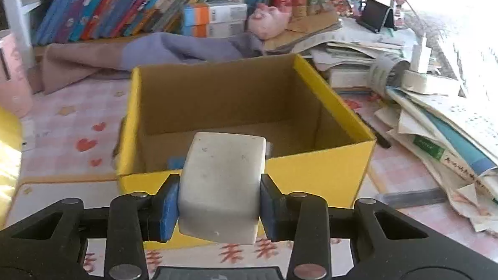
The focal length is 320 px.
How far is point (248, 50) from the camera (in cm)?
68.7
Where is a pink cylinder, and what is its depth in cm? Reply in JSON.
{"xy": [9, 87], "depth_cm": 49.2}
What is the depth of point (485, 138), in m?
0.341
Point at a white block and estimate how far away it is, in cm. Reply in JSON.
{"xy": [219, 195], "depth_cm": 12.5}
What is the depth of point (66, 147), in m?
0.460
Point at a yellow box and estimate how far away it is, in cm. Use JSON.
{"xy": [277, 98], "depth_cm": 48.2}
